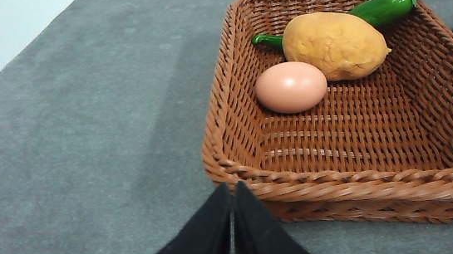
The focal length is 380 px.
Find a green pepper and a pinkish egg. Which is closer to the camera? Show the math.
Green pepper: at (382, 6), depth ≈ 36.7 cm
Pinkish egg: at (290, 85), depth ≈ 30.2 cm
Depths: 30.2 < 36.7
Closer to the camera: pinkish egg
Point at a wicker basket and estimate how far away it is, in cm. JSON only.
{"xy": [235, 111], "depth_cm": 27.1}
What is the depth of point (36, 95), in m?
0.398
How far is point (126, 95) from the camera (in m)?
0.385
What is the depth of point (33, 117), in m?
0.364
